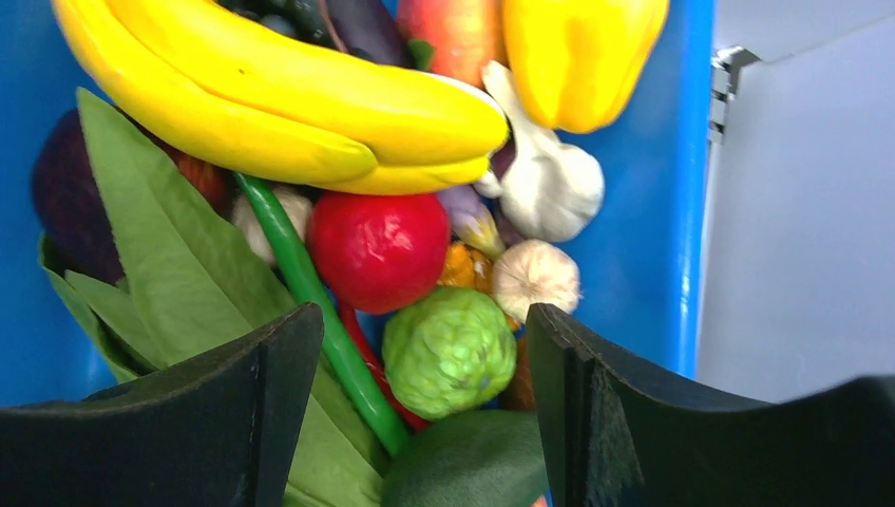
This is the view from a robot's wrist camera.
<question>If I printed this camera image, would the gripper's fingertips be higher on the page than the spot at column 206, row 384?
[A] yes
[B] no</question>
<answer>A</answer>
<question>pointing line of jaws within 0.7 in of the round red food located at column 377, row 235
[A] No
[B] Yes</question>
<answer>A</answer>
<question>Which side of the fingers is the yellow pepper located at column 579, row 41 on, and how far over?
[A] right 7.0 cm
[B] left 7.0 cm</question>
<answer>A</answer>
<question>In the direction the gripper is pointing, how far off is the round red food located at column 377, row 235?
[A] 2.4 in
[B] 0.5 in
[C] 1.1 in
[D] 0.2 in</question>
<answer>A</answer>
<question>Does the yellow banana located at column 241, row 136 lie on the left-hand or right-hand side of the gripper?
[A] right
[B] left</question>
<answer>B</answer>
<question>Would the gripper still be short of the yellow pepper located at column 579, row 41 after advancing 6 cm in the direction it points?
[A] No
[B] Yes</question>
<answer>B</answer>
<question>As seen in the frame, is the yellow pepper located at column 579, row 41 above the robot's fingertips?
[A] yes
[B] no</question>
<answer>A</answer>
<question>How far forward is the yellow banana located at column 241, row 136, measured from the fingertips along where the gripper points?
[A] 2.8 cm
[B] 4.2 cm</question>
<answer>B</answer>
